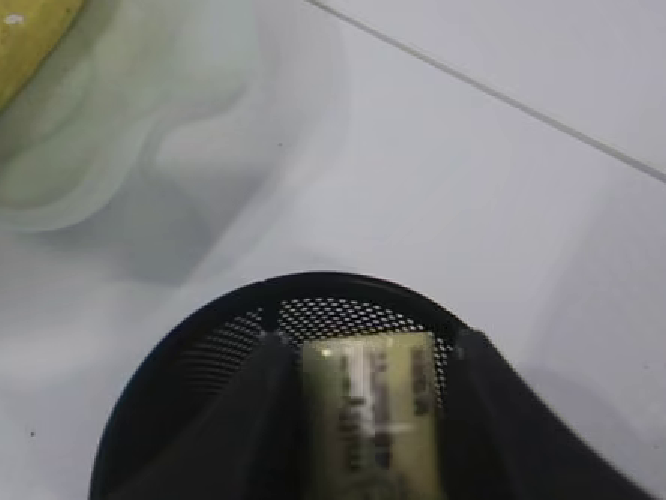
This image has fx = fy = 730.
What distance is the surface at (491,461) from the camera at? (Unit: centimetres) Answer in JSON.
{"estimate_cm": 9}
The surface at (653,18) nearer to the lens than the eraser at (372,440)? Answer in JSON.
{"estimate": false}
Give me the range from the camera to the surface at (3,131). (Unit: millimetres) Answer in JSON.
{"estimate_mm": 280}
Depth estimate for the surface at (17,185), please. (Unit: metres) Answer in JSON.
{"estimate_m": 0.27}
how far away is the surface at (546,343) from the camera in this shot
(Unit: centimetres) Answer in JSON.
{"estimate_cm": 27}
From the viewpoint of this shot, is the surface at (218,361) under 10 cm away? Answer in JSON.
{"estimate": false}
